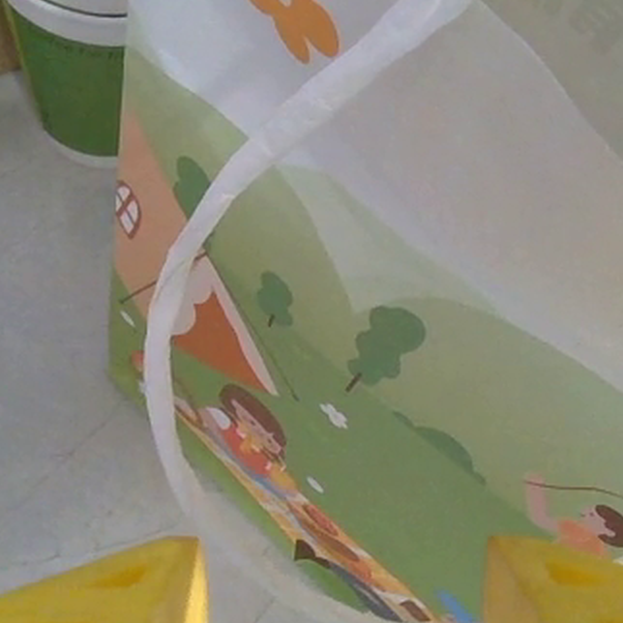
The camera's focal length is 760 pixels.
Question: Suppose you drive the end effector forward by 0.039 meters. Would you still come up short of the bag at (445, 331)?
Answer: yes

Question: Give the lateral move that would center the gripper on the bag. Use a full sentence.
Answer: I need to move sideways to line up with the bag, and the move is 0.019 meters right.

